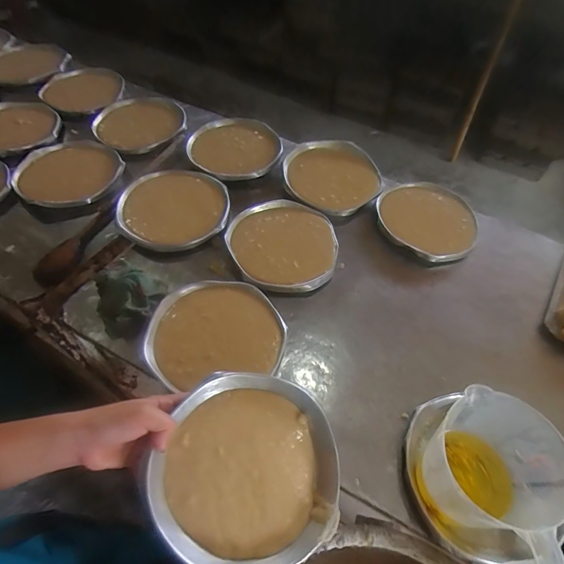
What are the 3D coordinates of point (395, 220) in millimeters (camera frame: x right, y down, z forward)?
(225, -118, 728)

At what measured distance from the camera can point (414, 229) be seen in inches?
28.03

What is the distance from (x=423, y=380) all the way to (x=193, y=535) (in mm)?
361

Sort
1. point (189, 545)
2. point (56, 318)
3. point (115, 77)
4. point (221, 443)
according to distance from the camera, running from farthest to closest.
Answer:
point (115, 77) > point (56, 318) > point (221, 443) > point (189, 545)

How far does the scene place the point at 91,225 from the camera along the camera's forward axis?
2.322 feet

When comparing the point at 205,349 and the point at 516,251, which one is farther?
the point at 516,251

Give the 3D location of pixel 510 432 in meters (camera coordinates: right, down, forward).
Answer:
(0.264, 0.174, 0.409)

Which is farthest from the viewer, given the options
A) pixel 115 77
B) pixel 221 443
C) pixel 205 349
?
pixel 115 77

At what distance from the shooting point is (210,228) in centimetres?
67.0

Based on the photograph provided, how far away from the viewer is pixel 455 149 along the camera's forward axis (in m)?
2.283

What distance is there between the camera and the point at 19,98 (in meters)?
0.960

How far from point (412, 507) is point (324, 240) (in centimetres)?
42.7

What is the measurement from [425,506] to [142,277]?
0.507 metres

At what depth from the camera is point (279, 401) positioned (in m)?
0.442

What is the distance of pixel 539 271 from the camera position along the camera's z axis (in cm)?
67.1

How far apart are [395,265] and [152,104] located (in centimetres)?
69.4

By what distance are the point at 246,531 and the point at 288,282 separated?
0.355 meters

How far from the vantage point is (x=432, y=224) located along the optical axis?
715 mm

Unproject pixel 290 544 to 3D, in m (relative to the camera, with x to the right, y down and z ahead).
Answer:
(0.009, 0.272, 0.371)

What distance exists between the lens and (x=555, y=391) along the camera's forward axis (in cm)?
53.6

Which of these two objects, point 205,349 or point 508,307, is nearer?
point 205,349

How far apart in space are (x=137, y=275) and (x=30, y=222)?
0.967 feet

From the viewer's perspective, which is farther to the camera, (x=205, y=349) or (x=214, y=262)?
(x=214, y=262)
